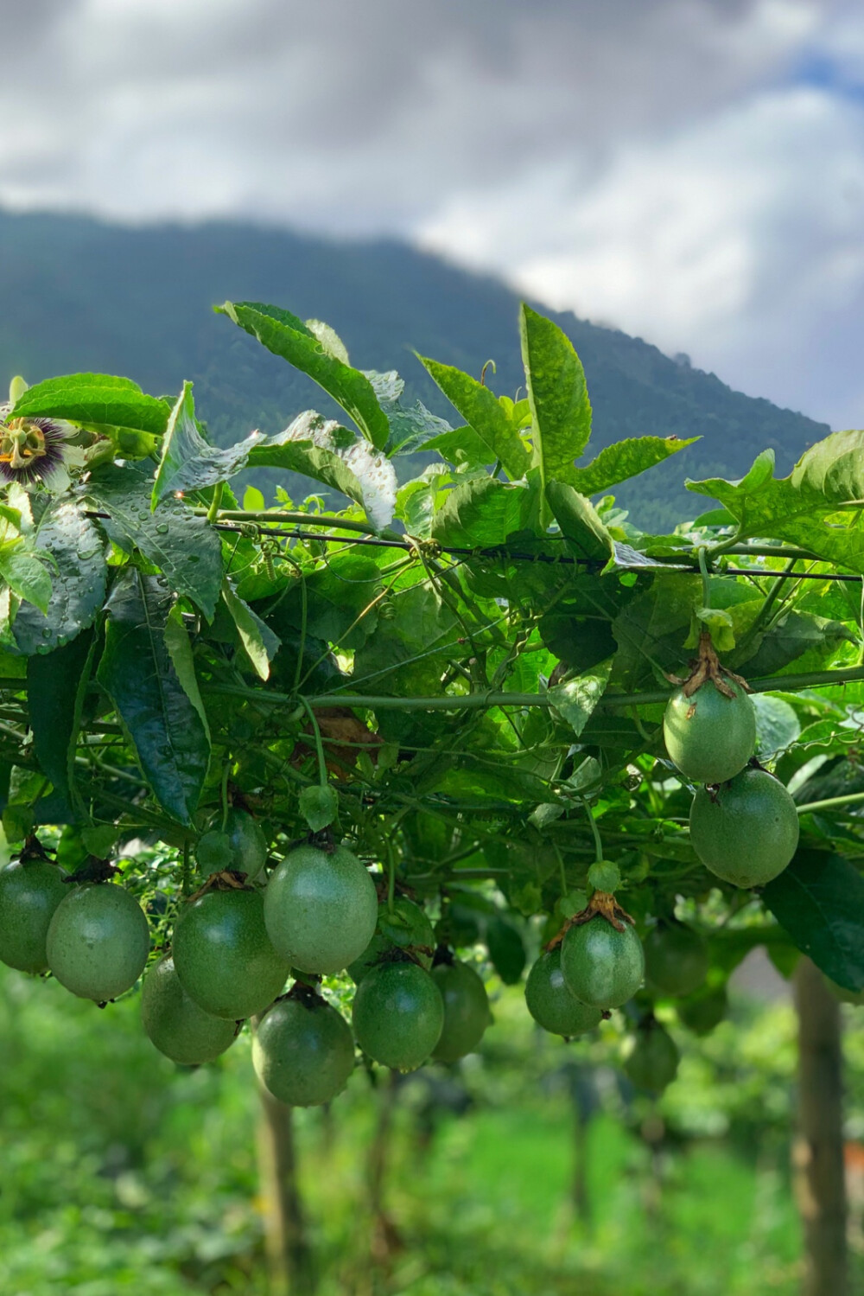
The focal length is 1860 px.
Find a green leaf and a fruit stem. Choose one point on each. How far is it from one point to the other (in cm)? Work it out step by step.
Green leaf: at (153, 693), depth ≈ 94.0 cm
Fruit stem: at (316, 744), depth ≈ 91.9 cm
Gap in the image plane ≈ 8.7 cm
Depth gap = 94.0 − 91.9 = 2.1 cm
Total distance = √(gap in the image plane² + depth gap²) = √(8.7² + 2.1²) = 8.9 cm
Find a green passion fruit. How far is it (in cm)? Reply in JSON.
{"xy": [320, 909], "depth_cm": 91.7}
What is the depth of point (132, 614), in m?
0.94
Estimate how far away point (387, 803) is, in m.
1.09
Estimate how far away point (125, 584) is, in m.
0.95
